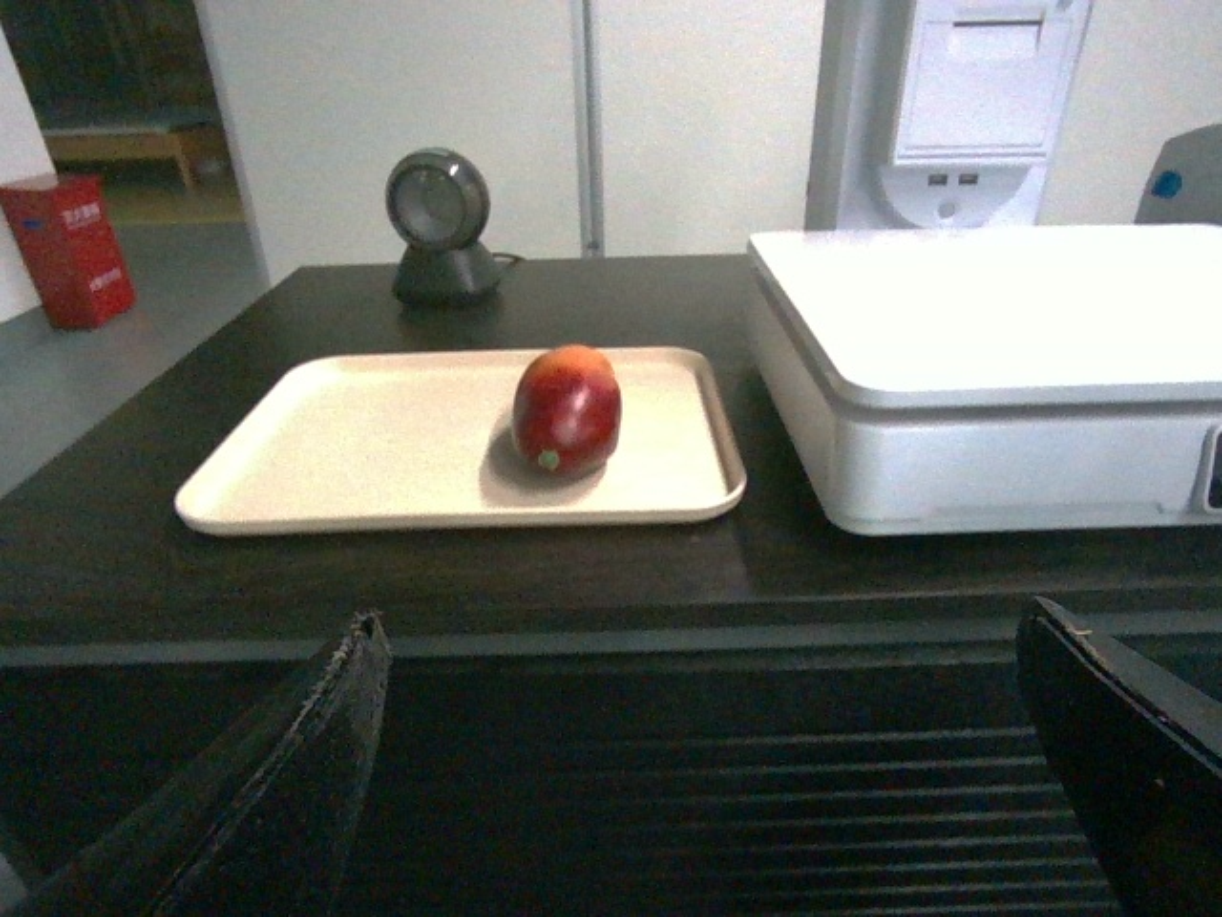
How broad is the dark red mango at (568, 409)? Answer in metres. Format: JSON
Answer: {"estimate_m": 0.060}
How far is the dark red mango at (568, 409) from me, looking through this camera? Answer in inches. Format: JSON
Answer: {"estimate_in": 16.1}
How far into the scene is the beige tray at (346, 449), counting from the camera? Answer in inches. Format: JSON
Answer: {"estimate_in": 18.6}
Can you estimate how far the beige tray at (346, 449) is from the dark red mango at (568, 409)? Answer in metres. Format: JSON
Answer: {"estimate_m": 0.157}
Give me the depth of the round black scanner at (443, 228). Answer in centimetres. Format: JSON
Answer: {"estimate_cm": 70.1}
